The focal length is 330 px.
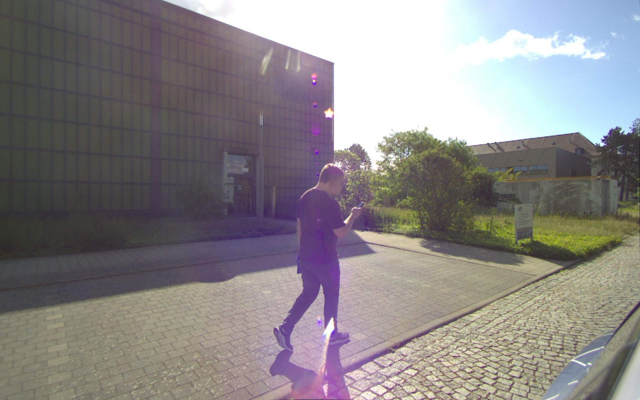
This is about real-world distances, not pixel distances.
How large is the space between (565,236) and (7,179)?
66.8ft

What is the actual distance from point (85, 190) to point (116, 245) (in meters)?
7.20

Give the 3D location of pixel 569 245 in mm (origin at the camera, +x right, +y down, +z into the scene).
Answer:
(7010, 1319, 9144)

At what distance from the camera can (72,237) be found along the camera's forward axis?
25.8 feet

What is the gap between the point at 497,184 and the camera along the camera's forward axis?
23.4m

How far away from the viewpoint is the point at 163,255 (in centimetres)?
747

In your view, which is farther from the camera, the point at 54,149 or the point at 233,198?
the point at 233,198

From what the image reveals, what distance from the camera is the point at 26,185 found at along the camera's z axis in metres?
12.6

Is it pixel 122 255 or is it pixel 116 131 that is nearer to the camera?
pixel 122 255

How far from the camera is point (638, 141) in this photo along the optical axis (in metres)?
75.4

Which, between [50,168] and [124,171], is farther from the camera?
[124,171]

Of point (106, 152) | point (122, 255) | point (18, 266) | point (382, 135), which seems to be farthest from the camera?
point (382, 135)

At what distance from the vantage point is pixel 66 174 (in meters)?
13.4

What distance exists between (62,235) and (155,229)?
3.13 m

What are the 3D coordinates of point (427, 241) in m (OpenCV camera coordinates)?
(3.44, 1.34, 10.18)

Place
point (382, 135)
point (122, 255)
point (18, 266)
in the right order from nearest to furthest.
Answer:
point (18, 266)
point (122, 255)
point (382, 135)

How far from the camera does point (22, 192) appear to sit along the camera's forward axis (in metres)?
12.6

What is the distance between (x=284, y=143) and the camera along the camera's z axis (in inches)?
800

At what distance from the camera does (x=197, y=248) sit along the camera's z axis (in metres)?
8.41

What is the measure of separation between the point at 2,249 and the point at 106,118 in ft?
27.7

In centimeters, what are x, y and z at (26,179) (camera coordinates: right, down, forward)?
(-1105, -60, 1263)

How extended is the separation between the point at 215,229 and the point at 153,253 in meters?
3.91

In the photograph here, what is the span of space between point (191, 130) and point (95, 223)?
9161mm
